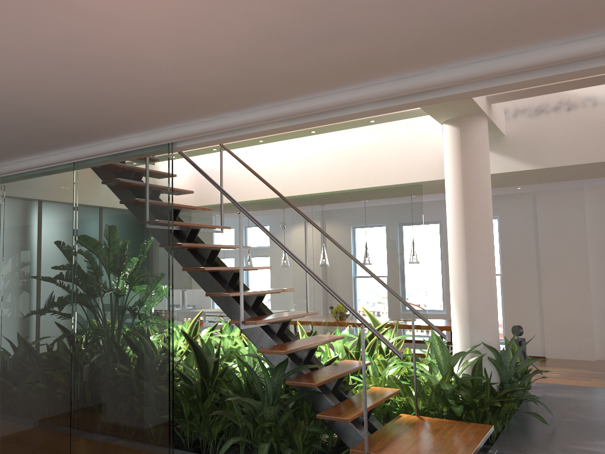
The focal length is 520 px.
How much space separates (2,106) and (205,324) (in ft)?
13.1

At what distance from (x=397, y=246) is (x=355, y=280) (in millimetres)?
555

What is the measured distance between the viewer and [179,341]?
5.10 metres

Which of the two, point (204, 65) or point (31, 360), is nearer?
point (204, 65)

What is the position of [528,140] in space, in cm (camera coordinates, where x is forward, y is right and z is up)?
(435, 188, 72)

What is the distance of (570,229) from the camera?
828 centimetres

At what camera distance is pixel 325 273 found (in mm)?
5427

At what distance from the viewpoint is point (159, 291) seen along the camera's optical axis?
10.5ft

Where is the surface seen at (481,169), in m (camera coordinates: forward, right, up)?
(3.79, 1.29, 0.42)

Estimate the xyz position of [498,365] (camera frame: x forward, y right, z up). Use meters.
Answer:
(3.63, 1.36, -0.96)

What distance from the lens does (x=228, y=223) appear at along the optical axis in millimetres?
6120

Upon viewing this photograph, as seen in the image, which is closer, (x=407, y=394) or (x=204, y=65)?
(x=204, y=65)

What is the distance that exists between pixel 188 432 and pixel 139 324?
776 millimetres

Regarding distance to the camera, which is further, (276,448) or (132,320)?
(132,320)

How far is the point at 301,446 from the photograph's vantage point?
9.53 feet

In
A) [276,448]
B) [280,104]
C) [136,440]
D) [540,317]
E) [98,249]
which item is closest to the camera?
[280,104]

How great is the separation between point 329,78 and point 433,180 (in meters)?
2.61

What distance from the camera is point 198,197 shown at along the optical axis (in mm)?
6190

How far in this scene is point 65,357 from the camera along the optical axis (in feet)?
11.9

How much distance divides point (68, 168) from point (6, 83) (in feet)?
4.78

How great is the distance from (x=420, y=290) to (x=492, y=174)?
1.23 m

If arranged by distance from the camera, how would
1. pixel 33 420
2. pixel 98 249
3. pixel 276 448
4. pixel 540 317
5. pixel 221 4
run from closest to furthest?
pixel 221 4 → pixel 276 448 → pixel 98 249 → pixel 33 420 → pixel 540 317

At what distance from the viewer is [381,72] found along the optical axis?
2.32 meters
